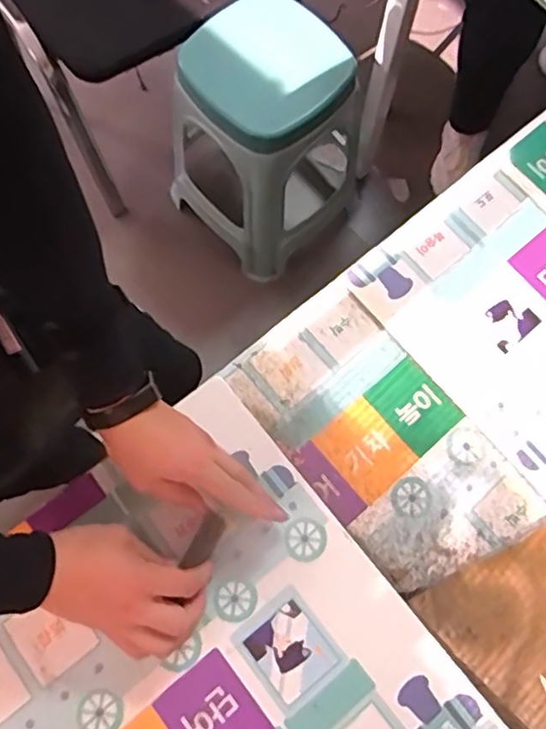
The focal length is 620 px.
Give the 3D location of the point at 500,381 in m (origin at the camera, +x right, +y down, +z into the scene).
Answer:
(0.233, 0.017, 0.630)

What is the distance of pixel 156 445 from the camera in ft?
1.702

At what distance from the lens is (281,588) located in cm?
56.5

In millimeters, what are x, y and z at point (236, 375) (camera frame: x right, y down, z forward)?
(-36, 12, 623)

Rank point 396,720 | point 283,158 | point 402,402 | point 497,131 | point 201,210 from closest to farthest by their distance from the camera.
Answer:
point 396,720
point 402,402
point 283,158
point 201,210
point 497,131

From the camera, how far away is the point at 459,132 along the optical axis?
1494mm

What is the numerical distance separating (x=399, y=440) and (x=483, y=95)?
110.5cm

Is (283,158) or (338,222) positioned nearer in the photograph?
(283,158)

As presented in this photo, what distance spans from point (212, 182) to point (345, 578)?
3.613 feet

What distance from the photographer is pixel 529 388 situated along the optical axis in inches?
24.88

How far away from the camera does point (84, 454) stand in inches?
45.33

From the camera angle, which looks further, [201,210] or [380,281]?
[201,210]

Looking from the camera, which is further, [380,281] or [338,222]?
[338,222]

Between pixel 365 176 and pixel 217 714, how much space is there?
129.8 cm

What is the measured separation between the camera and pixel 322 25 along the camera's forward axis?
115.1 cm

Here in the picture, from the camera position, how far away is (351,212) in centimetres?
154.5

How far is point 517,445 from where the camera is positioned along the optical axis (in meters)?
0.613

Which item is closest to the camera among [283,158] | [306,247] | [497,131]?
[283,158]

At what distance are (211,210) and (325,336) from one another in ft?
2.634

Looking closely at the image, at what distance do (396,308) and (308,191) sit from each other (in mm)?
965

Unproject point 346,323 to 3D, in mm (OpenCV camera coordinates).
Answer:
(77, -43, 650)

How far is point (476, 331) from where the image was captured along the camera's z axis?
65.1cm

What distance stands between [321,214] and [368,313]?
3.124ft
